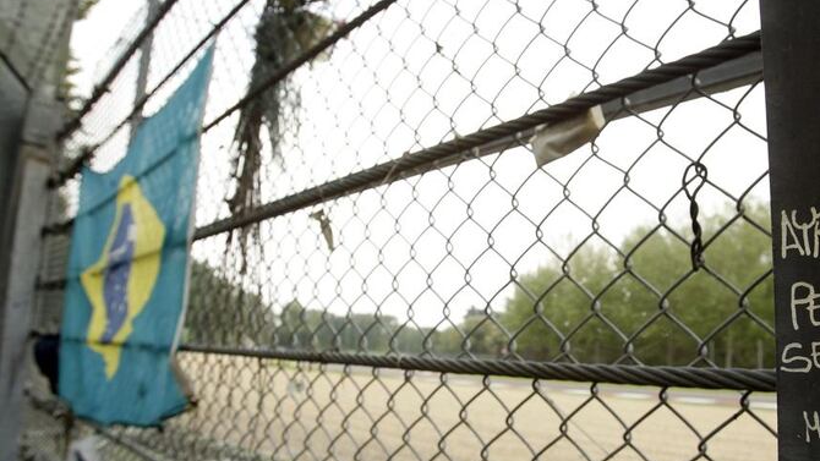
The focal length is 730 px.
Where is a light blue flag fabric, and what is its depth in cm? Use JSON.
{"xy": [135, 270], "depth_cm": 192.0}
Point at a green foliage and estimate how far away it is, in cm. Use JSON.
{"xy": [279, 48], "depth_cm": 183.6}
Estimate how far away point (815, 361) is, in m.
0.719
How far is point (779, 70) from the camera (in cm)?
74.4
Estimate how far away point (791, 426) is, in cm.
72.9
